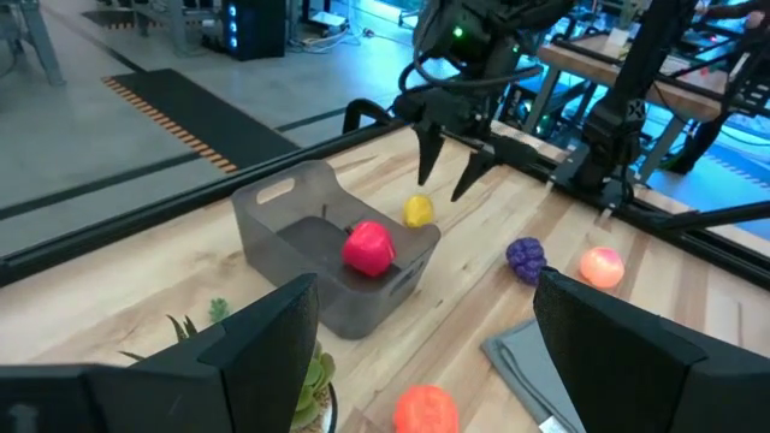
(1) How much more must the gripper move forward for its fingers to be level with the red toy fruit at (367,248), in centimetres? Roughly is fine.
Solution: 29
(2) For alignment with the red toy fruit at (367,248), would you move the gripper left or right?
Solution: left
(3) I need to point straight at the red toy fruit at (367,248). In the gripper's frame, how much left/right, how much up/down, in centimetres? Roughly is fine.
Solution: left: 3, down: 12
